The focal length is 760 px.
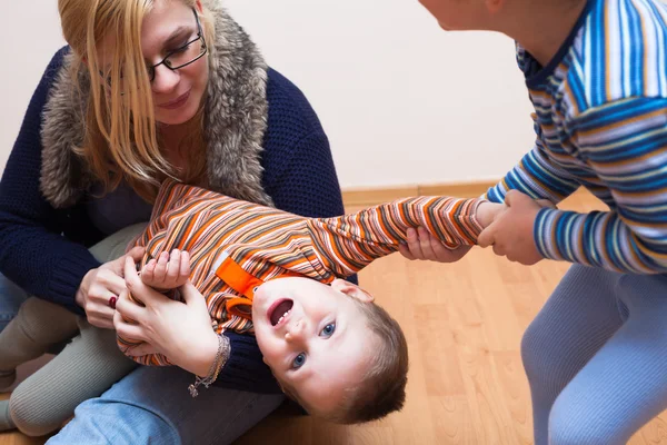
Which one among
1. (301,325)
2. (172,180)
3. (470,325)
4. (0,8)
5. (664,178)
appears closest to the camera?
(664,178)

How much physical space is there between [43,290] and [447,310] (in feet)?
3.43

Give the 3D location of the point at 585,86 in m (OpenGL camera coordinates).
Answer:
(0.29, 0.16, -0.89)

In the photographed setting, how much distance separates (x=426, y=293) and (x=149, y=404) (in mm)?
950

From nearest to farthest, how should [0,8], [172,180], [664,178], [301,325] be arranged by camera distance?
[664,178]
[301,325]
[172,180]
[0,8]

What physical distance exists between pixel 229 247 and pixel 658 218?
739 mm

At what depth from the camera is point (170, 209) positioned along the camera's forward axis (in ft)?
4.98

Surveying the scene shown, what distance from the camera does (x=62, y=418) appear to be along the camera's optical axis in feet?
5.19

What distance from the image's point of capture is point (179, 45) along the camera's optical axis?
136 cm

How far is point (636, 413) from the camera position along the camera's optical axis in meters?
1.02

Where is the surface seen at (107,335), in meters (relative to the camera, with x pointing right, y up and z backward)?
(-0.47, -0.23, -1.59)

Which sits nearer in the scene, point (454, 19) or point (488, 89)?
point (454, 19)

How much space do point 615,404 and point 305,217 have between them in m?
0.68

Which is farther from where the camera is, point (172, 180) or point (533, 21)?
point (172, 180)

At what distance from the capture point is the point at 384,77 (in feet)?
8.50

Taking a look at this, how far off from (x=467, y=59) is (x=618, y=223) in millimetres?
1687

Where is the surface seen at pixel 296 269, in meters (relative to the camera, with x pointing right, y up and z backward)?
(-0.06, -0.08, -1.33)

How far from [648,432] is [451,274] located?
0.78 meters

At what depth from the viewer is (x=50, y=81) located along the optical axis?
63.1 inches

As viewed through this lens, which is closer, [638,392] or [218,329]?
[638,392]

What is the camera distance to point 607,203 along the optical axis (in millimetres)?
1060

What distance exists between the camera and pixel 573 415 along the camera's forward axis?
39.7 inches

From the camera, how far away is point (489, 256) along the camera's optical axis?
92.2 inches
